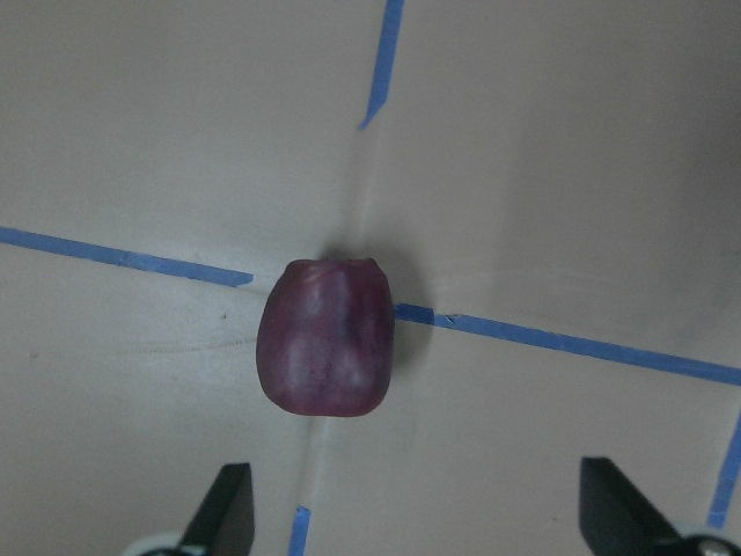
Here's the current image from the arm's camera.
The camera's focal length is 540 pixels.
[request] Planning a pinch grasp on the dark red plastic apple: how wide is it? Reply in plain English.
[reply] About 6.9 cm.
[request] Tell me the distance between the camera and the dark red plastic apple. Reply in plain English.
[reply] Close to 26.7 cm.
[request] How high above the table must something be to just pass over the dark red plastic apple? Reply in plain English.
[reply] It reaches 5.4 cm.
